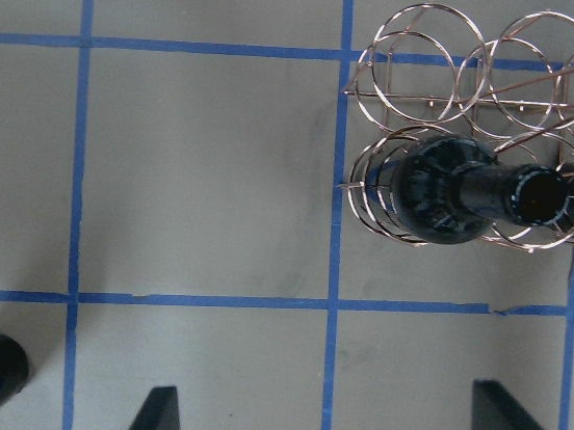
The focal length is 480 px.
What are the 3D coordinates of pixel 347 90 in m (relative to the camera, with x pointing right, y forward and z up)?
(0.058, 0.460, 0.118)

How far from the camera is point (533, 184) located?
20.9cm

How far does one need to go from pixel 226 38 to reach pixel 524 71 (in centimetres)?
28.9

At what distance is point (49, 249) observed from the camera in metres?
0.449

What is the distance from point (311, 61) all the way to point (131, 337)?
31.1 centimetres

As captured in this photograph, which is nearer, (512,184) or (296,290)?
(512,184)

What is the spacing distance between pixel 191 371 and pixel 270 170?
0.205m

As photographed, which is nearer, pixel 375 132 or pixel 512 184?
pixel 512 184

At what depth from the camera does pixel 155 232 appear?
0.454 meters

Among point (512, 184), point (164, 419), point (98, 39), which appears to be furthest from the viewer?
point (98, 39)

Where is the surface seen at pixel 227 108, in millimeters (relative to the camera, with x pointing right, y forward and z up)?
(-56, 455, 100)

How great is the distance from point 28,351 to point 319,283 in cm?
28.0

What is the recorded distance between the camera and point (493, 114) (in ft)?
1.535

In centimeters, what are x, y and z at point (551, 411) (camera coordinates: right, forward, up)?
(26.4, 47.9, -19.6)

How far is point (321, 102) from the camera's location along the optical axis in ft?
1.508

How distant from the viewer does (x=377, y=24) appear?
1.512 feet

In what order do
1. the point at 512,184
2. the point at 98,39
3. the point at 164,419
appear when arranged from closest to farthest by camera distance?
the point at 164,419, the point at 512,184, the point at 98,39

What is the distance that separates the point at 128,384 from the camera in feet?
1.495

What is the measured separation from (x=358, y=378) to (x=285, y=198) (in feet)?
0.616

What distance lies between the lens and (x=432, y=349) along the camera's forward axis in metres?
0.471

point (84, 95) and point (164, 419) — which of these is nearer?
point (164, 419)

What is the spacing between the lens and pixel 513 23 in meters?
0.461

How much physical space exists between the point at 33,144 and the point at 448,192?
14.65 inches
